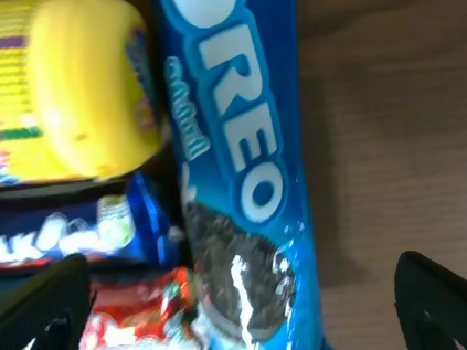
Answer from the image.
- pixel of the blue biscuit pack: column 235, row 118
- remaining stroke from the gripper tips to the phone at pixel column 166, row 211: Not in view.
